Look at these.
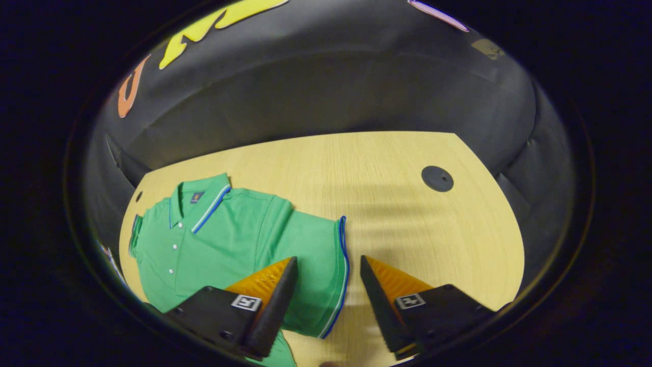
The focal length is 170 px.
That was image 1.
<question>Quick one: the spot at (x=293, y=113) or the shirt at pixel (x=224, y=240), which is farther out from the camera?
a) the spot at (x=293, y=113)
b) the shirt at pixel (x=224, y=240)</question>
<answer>a) the spot at (x=293, y=113)</answer>
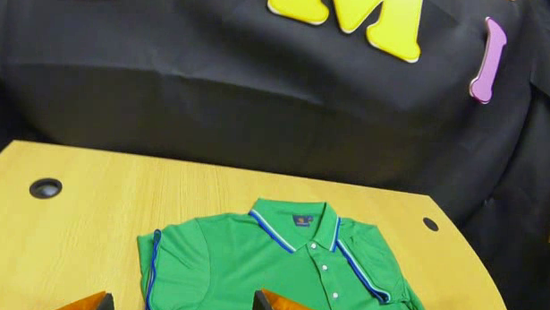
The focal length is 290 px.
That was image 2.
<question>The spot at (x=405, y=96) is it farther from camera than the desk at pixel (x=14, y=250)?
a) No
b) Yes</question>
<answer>b) Yes</answer>
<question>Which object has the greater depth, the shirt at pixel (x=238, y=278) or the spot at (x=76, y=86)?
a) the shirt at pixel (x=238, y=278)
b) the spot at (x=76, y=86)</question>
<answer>b) the spot at (x=76, y=86)</answer>
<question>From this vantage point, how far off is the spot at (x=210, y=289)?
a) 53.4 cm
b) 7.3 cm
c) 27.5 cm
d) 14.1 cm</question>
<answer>c) 27.5 cm</answer>
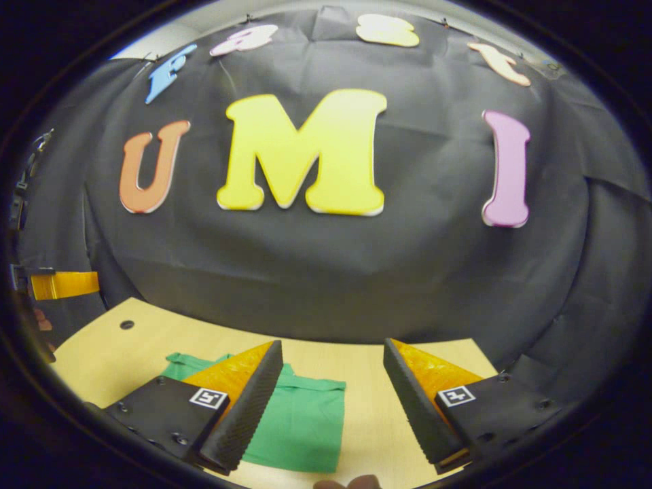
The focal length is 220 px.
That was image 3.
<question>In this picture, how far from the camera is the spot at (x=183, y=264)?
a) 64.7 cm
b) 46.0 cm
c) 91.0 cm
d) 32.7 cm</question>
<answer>b) 46.0 cm</answer>
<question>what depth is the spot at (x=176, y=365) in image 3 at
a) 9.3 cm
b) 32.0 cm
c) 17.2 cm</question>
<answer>b) 32.0 cm</answer>
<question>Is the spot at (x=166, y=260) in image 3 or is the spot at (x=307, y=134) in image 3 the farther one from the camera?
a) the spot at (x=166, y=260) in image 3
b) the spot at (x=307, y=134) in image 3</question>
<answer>a) the spot at (x=166, y=260) in image 3</answer>
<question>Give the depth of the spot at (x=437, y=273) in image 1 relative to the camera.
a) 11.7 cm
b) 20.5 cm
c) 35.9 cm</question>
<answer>a) 11.7 cm</answer>
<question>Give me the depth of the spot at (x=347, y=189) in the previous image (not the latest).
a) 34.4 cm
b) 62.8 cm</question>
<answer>b) 62.8 cm</answer>
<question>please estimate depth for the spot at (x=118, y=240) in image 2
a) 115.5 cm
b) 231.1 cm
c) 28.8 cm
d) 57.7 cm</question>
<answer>c) 28.8 cm</answer>
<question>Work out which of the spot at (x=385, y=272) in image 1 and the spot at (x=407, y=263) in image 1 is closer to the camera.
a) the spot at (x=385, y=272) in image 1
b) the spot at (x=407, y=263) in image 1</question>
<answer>a) the spot at (x=385, y=272) in image 1</answer>
